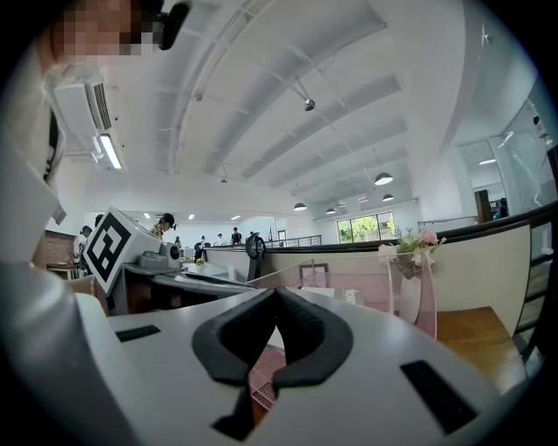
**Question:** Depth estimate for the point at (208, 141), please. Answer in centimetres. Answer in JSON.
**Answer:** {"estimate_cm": 282.2}

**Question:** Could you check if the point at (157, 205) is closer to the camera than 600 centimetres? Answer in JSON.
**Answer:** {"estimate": true}

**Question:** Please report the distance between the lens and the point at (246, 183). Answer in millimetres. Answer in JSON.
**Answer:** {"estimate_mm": 5238}

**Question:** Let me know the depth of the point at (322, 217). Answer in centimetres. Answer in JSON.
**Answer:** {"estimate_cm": 594.1}

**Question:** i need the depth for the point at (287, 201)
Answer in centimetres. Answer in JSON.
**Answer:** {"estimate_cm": 586.1}

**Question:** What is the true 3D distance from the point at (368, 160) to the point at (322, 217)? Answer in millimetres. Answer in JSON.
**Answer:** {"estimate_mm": 3037}

